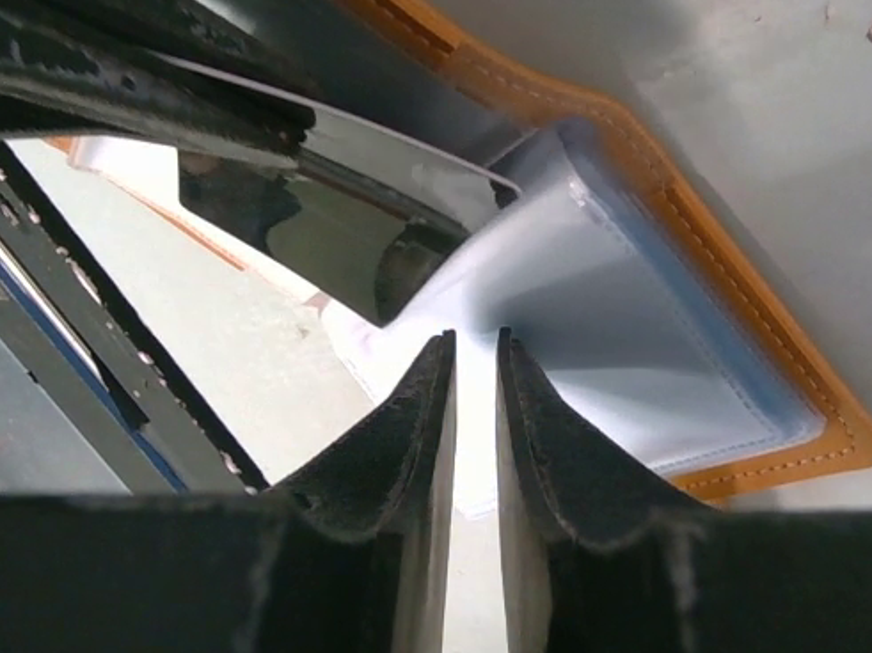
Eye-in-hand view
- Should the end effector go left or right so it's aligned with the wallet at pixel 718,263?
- right
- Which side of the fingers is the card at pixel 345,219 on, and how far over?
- left: 2.5 cm
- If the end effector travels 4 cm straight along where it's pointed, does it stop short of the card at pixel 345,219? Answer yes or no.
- no
